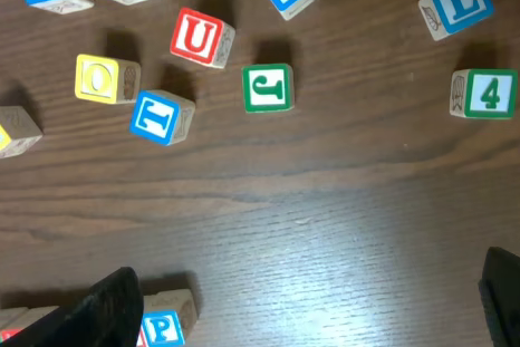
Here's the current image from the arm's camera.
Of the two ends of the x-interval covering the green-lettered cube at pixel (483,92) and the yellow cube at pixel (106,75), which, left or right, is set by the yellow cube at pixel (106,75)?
left
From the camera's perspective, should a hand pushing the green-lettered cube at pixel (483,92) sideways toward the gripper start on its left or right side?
right
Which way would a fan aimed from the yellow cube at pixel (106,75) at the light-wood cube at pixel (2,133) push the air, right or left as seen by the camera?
left
